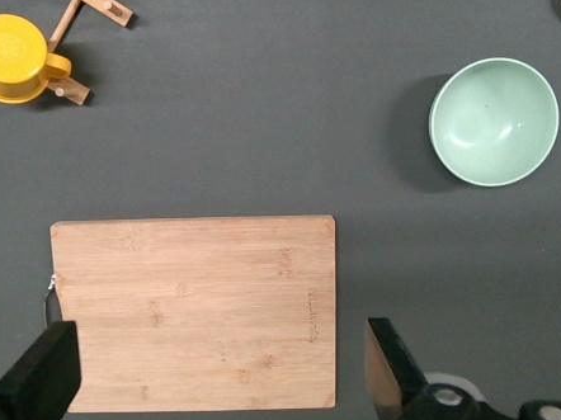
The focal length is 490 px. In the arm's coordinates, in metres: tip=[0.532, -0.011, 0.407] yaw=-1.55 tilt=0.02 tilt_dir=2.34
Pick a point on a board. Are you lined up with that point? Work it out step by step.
Board: pixel (194, 314)
Spot straight below the gripper: (252, 181)
Offset right in the picture ≈ -0.072 m
Offset up in the picture ≈ -0.158 m
Picture right, in the arm's axes = (cos(yaw), sin(yaw)) = (cos(-1.55), sin(-1.55)) = (0.021, -1.000)
Picture up, in the arm's axes = (-sin(yaw), cos(yaw)) = (1.000, 0.021)
Move = offset right × picture right + offset up × picture up = -0.072 × (0.021, -1.000) + (-0.158) × (1.000, 0.021) = (-0.160, 0.069) m
Goal = tip + move = (0.532, -0.011) + (-0.160, 0.069) = (0.372, 0.058) m
Length of the move = √((-0.160)² + 0.069²) = 0.174 m
Lined up (within 0.02 m)? 0.174 ≥ 0.02, so no
